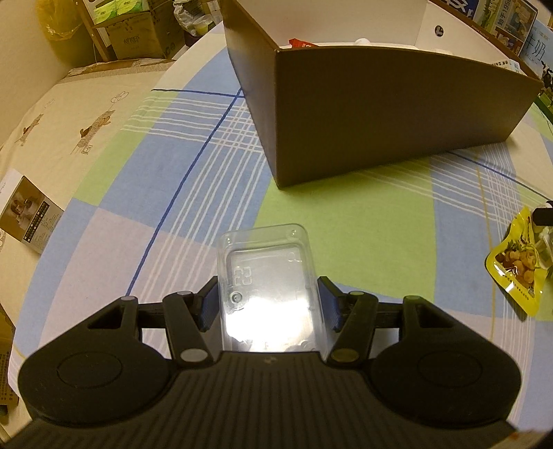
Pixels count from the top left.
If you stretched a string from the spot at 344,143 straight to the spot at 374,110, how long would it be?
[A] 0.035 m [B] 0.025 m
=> A
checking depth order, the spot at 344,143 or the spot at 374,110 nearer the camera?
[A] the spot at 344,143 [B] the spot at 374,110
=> B
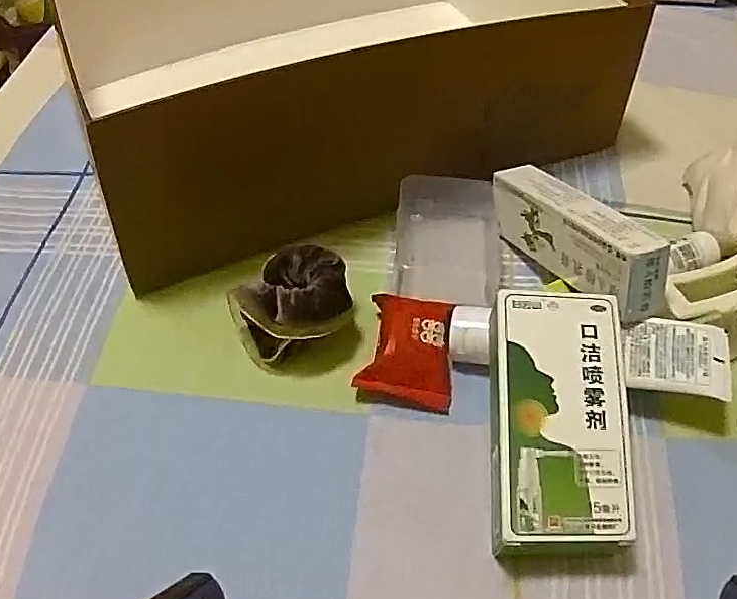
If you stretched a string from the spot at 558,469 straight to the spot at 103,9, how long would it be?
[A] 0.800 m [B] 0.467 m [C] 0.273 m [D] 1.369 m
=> B
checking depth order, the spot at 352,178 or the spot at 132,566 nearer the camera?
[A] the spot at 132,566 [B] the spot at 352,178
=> A
